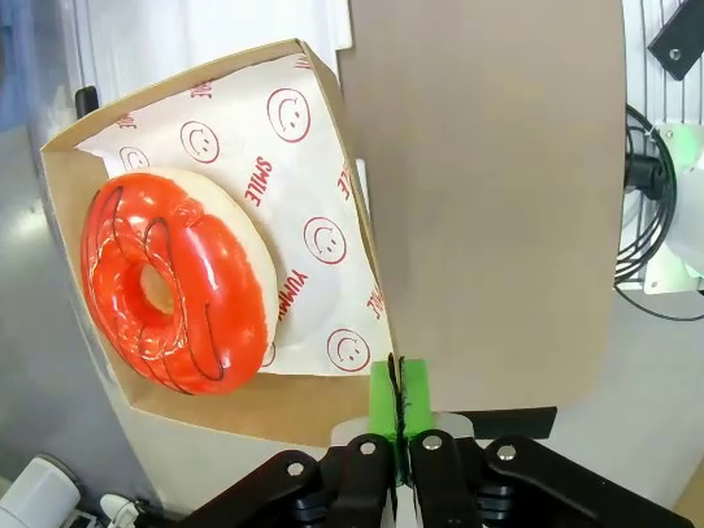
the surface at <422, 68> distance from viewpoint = 39.1 cm
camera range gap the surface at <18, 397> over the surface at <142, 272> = 196.5 cm
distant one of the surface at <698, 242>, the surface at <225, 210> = the surface at <698, 242>
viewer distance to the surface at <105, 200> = 15.3 cm
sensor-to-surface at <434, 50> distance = 38.3 cm
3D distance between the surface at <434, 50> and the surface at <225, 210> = 31.2 cm
